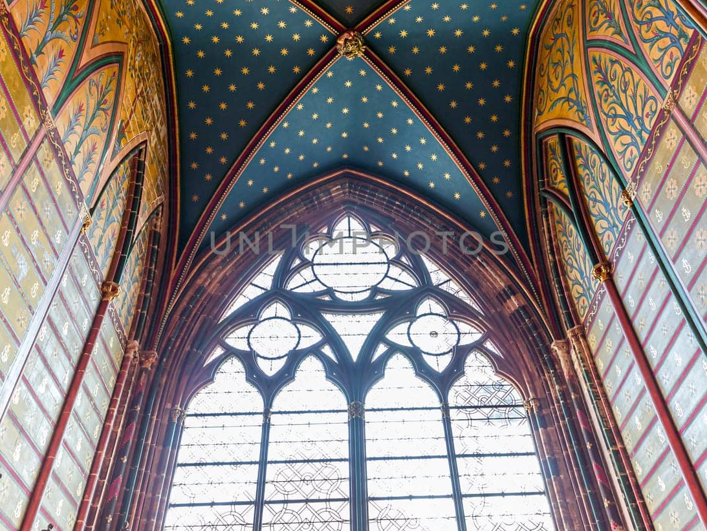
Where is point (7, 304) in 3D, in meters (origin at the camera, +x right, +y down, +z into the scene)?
(-3.59, 0.40, 7.31)

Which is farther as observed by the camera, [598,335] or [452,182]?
[452,182]

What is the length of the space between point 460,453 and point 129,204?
6764 mm

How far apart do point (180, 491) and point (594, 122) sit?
339 inches

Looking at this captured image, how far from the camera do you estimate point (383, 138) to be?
45.8ft

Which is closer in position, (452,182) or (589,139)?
(589,139)

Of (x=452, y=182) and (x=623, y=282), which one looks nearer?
(x=623, y=282)

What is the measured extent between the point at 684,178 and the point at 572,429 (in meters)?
4.58

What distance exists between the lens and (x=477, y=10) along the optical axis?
468 inches

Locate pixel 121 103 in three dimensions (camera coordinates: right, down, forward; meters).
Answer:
(-3.47, -2.42, 10.44)

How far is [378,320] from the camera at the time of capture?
13656mm

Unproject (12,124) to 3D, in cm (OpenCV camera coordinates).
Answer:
(-359, -149, 735)

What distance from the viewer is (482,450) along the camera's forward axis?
38.2 ft

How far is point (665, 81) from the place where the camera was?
330 inches

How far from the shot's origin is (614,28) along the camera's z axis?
971cm

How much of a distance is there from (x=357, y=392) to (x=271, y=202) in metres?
4.30

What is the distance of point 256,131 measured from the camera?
1319 cm

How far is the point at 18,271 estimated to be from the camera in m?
7.53

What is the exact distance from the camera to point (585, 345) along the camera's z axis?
439 inches

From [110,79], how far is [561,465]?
894cm

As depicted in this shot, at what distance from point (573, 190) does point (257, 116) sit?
5.88 metres
